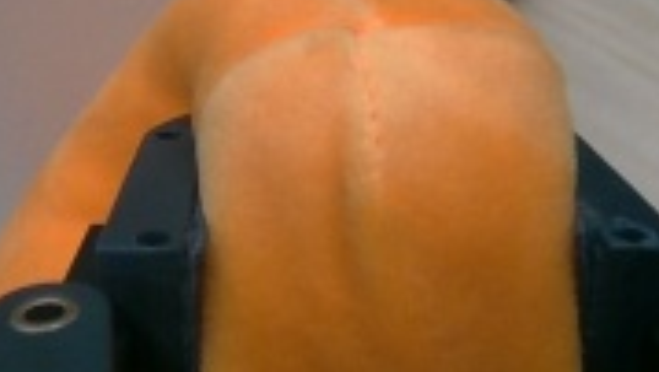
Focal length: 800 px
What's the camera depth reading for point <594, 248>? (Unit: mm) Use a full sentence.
From where the picture was taken, point <594, 248> is about 76 millimetres away.

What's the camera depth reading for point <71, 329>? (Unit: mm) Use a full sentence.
From where the picture was taken, point <71, 329> is about 66 millimetres away.

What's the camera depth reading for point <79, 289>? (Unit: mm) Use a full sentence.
From where the picture was taken, point <79, 289> is about 71 millimetres away.

